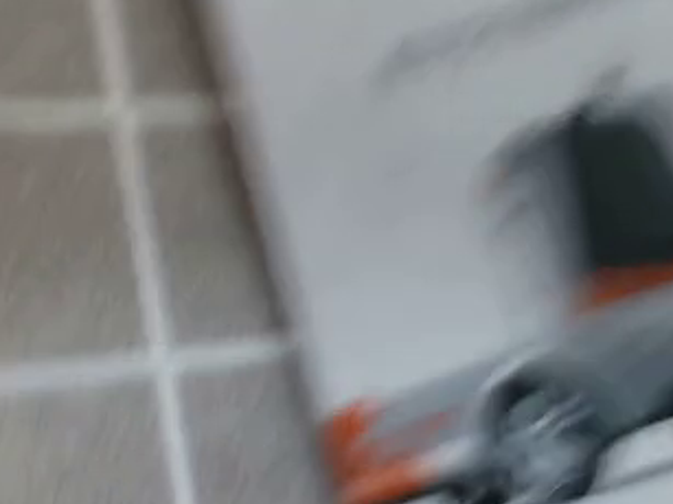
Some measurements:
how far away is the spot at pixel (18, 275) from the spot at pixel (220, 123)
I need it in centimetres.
It comes to 4.3cm.

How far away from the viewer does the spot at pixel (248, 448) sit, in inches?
8.4in.

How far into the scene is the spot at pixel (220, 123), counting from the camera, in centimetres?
Roughly 23.0cm from the viewpoint.

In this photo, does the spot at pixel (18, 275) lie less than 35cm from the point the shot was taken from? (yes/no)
yes

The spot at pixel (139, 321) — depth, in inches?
Estimated at 8.5in.

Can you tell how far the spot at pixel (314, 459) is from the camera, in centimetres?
About 21.7cm.

